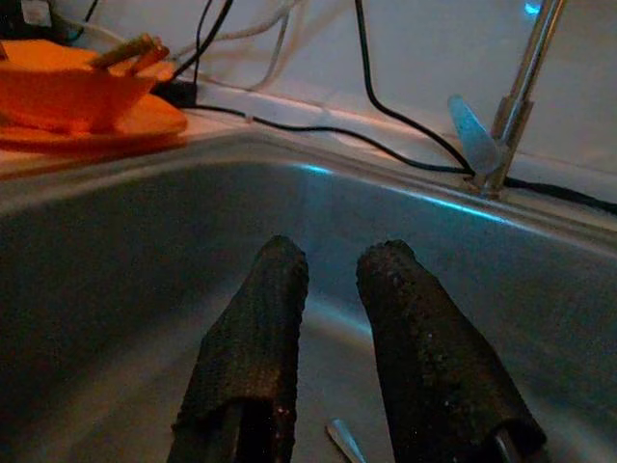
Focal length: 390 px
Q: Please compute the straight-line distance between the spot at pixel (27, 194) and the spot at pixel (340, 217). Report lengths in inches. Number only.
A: 10.1
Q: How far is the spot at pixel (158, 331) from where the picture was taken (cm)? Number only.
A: 34.2
